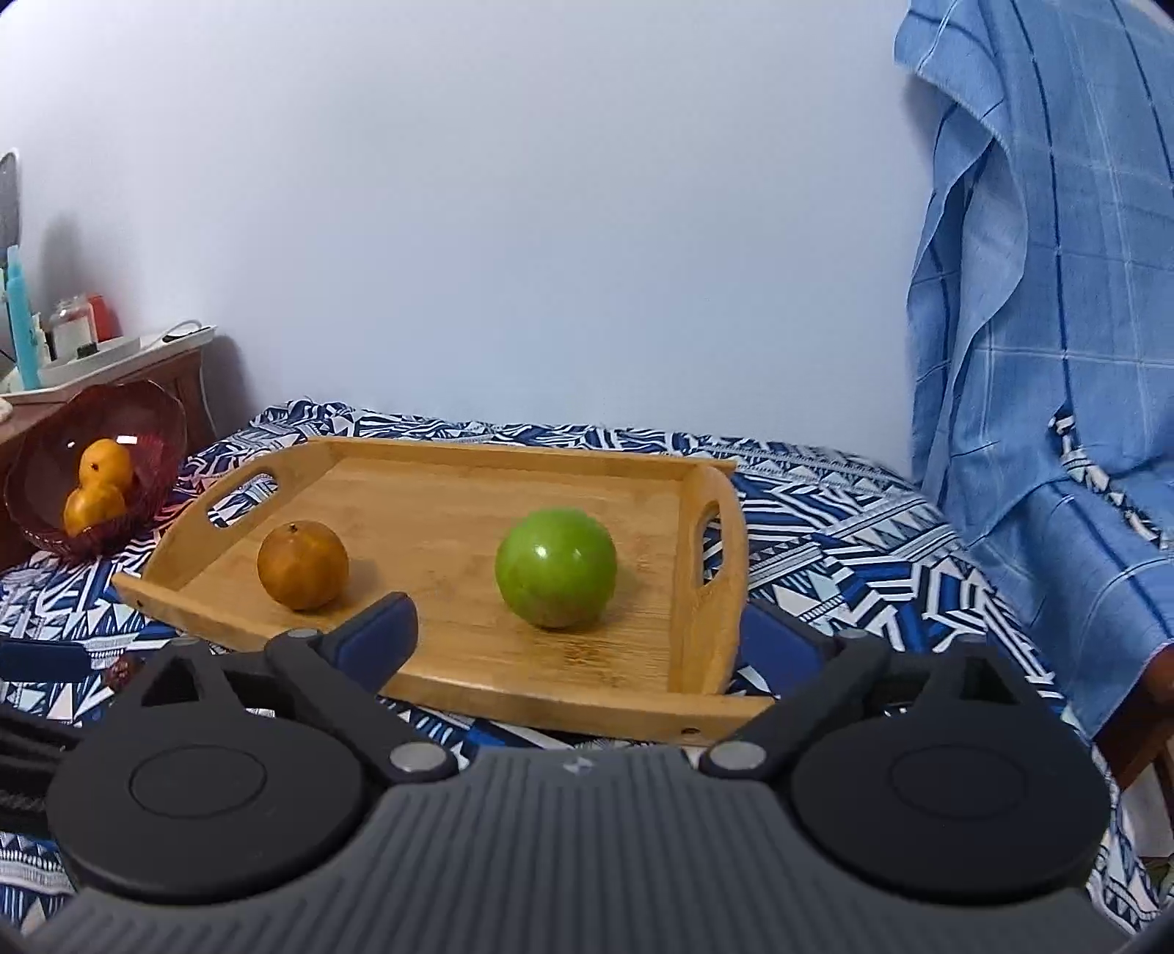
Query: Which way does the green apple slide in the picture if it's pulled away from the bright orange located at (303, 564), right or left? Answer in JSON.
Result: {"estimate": "right"}
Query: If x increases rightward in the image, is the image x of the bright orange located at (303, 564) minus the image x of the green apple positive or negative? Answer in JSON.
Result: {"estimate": "negative"}
